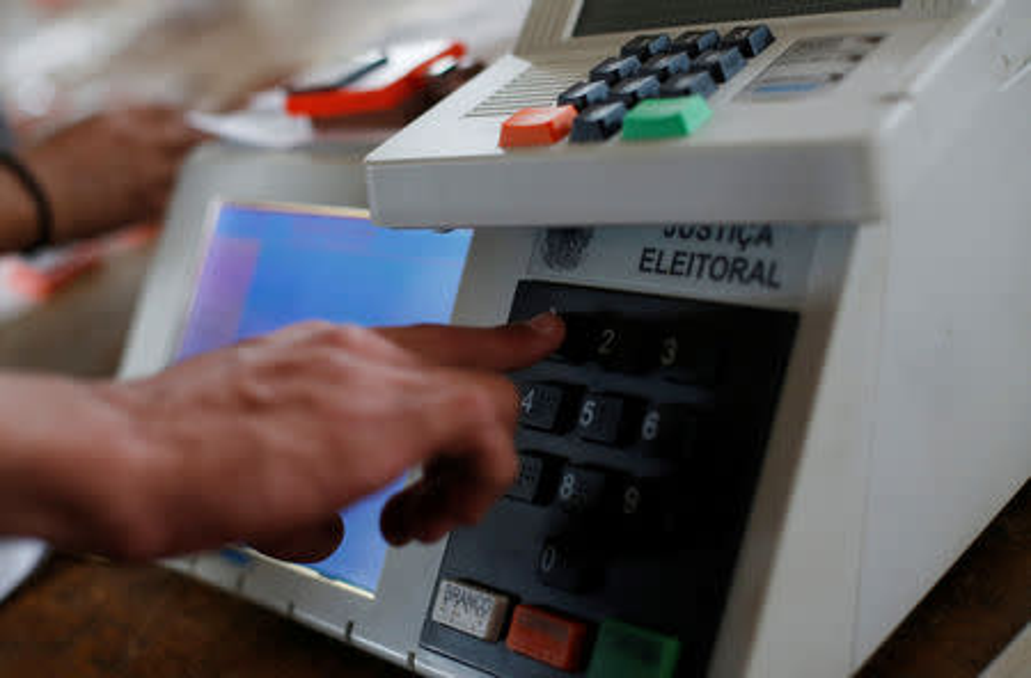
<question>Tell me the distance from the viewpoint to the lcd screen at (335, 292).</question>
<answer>54.3 cm</answer>
